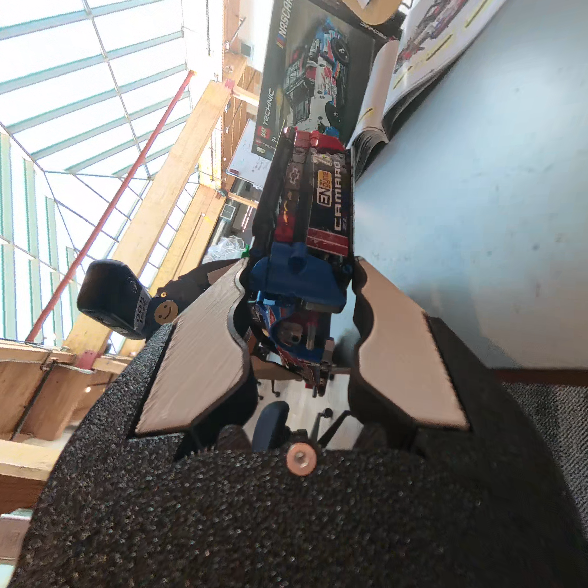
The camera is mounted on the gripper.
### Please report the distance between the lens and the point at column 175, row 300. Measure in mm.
about 283mm

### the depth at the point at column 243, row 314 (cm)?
about 10.4cm

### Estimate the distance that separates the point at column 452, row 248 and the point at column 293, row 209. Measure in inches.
about 5.4in

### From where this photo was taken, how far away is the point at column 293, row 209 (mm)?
about 137mm

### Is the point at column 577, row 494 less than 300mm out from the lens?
no

